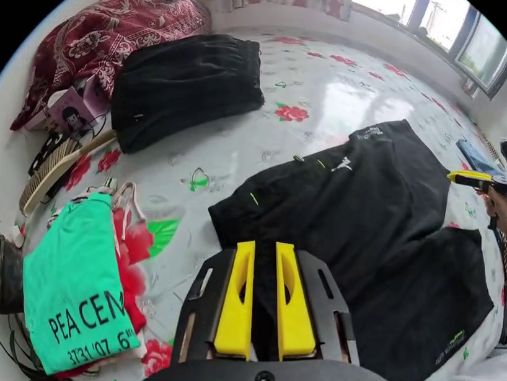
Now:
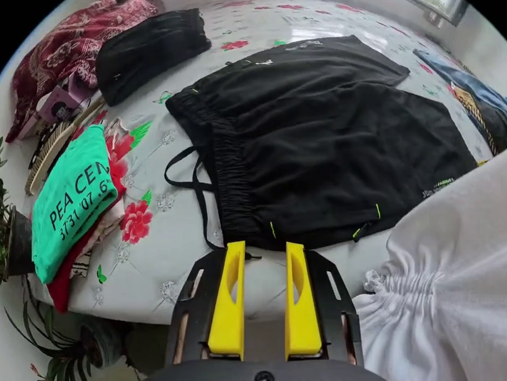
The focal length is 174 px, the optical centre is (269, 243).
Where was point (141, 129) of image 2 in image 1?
[164, 228]
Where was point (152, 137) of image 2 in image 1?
[179, 254]
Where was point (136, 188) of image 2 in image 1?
[159, 324]
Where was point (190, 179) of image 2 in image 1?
hidden
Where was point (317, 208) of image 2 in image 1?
out of view
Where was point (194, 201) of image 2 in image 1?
hidden
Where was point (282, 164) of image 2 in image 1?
hidden
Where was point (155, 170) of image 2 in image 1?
hidden
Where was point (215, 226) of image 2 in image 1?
out of view
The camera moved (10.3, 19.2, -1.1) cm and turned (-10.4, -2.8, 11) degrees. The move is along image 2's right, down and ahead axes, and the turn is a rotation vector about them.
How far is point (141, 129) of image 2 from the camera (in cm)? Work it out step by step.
In image 1: (164, 228)
Lens distortion: too large to triangulate
Depth by eye ≈ 24.6 cm
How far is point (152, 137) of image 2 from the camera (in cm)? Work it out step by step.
In image 1: (179, 254)
Lens distortion: too large to triangulate
Depth by eye ≈ 24.2 cm
